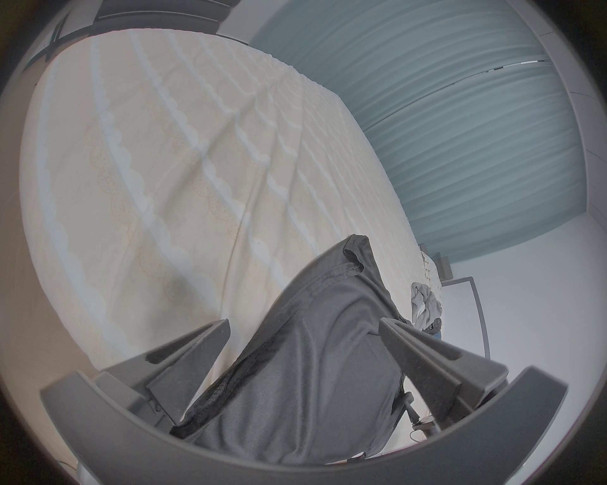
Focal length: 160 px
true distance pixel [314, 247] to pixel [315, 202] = 7.7 centimetres.
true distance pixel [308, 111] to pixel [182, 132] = 37.4 centimetres.
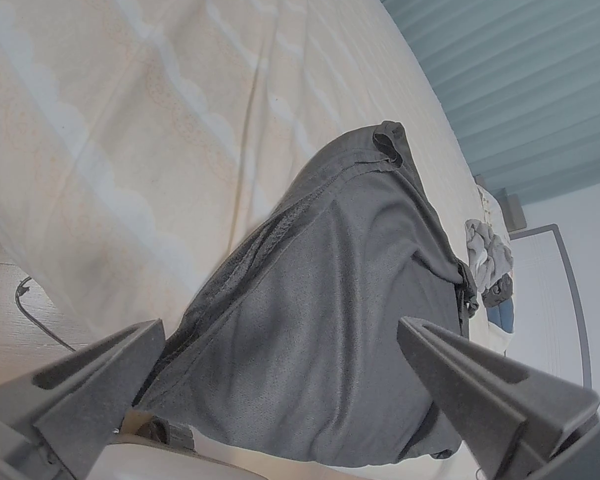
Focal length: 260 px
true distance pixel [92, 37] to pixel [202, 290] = 15.0 centimetres.
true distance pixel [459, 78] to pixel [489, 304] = 127.8 centimetres.
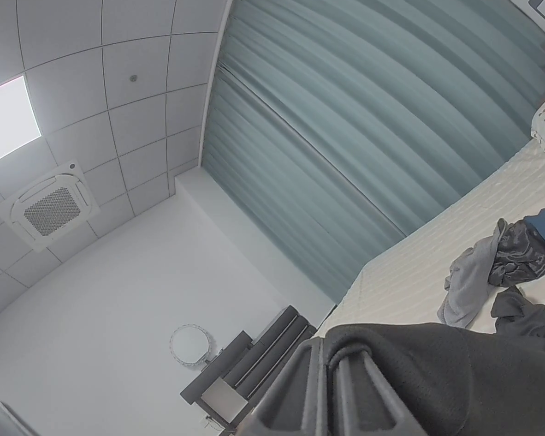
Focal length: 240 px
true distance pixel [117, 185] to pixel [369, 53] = 293.5 centimetres.
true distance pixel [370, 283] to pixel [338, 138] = 115.8 centimetres.
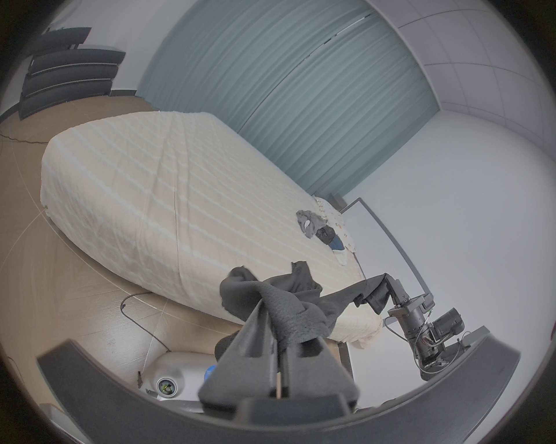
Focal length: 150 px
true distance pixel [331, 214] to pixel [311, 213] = 61.5 centimetres.
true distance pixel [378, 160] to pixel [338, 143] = 67.5 centimetres.
